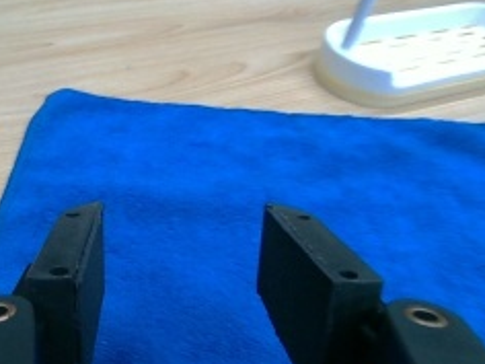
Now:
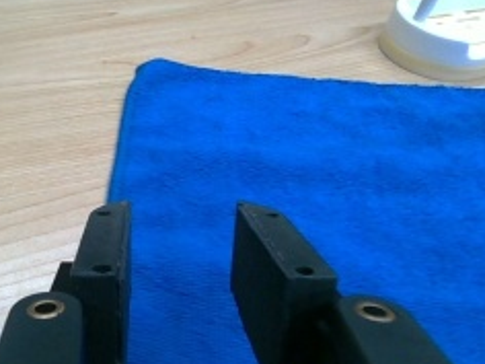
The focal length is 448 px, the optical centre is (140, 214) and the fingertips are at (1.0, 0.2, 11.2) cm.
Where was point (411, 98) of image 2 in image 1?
[317, 128]
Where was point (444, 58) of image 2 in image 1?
[371, 86]
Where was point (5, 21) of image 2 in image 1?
out of view
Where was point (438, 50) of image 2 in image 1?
[364, 78]
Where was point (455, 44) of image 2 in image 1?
[378, 72]
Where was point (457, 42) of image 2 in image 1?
[379, 70]
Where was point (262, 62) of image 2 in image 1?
[194, 92]
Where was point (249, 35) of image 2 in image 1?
[185, 64]
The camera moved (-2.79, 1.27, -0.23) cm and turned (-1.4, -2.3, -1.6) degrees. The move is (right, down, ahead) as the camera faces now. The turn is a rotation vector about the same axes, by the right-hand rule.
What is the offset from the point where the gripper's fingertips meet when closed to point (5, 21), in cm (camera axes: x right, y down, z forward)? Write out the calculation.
Same point in image 1: out of view, so can't triangulate
Estimated depth: about 29.3 cm
Right of the camera = (x - centre x) * depth / focal length = (5 - 140) * 29.3 / 448 = -8.8 cm
Down from the camera = (y - centre y) * depth / focal length = (21 - 214) * 29.3 / 448 = -12.6 cm
Offset = (right, down, depth) - fingertips = (-8.8, -12.6, 29.3) - (1.0, 0.2, 11.2) = (-9.8, -12.8, 18.1) cm
Between the fingers? no
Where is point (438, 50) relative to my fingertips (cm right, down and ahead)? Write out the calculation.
Same point in image 1: (364, 78)
Lens distortion: small
Without the rotation = (364, 78) rotated by (1.4, 2.3, 1.6) degrees = (393, 70)
Disparity in x = 393 - 438 = -45 px
Pixels from centre = 393 - 140 = 253 px
Depth = (focal length * move right - pixels from centre * move ahead) / disparity = (448 * (-2.79) - 253 * (-0.23)) / (-45) = (-1249.92 - (-58.19)) / (-45) = -1191.73 / (-45) = 26.5 cm
Right of the camera: about 17.9 cm
Down from the camera: about -9.8 cm
Offset = (right, down, depth) - fingertips = (17.9, -9.8, 26.5) - (1.0, 0.2, 11.2) = (16.9, -10.0, 15.3) cm
Between the fingers? no
